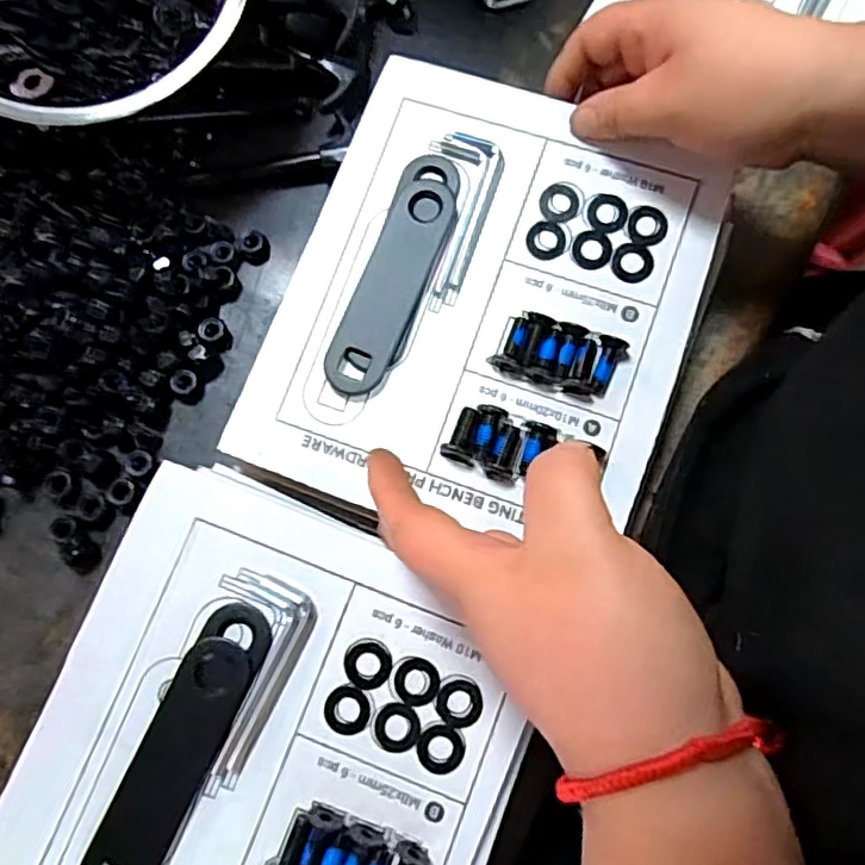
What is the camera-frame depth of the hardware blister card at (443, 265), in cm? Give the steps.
Edges: (531, 91), (357, 518)
Real size across the view ≈ 22.3 cm
Apparent size = √((531 - 357)² + (518 - 91)²) = 461 px
Focal length ≈ 700 px
Depth = focal length · real size / apparent size = 700 · 22.3 / 461 = 33.9 cm
